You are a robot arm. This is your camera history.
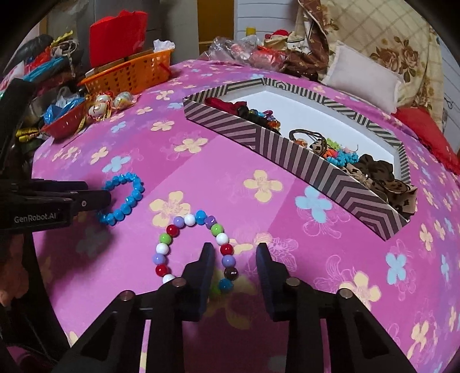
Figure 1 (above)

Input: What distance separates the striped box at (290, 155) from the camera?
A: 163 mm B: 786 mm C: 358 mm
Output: A: 163 mm
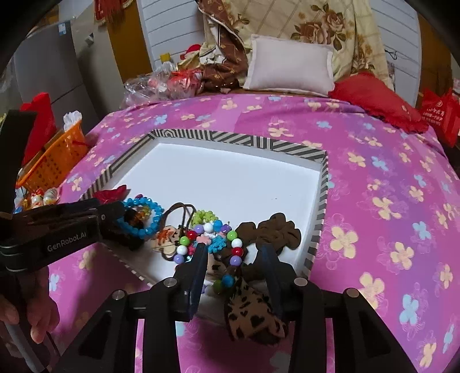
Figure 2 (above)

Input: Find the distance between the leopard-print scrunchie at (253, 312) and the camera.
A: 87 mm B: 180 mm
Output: A: 87 mm
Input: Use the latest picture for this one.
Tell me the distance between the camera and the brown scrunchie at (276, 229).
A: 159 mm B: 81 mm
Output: A: 159 mm
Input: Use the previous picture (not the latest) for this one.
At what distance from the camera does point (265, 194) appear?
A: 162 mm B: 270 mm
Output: A: 162 mm
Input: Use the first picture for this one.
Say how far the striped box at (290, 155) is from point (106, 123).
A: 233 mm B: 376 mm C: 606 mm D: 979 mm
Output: B: 376 mm
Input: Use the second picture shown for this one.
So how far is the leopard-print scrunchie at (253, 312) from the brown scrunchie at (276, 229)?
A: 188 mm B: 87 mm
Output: B: 87 mm
